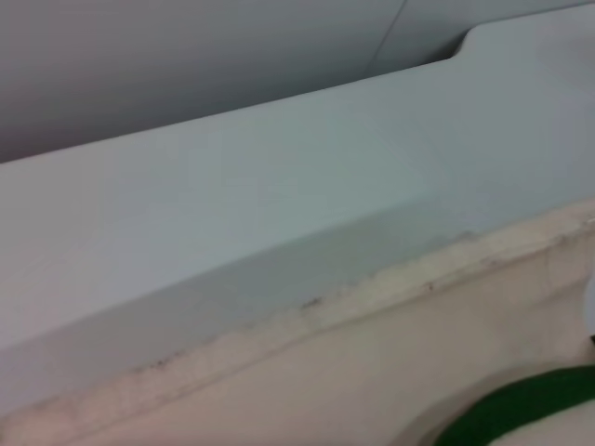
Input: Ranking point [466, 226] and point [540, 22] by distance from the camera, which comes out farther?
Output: point [540, 22]
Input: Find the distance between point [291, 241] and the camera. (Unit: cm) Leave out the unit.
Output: 26.7
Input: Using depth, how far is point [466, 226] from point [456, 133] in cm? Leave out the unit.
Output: 6.9
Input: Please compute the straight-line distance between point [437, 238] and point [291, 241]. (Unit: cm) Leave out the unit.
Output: 8.2
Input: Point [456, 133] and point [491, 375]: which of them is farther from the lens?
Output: point [456, 133]
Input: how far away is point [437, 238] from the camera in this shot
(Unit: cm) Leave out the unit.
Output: 29.7
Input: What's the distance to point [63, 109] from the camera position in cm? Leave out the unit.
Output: 27.3
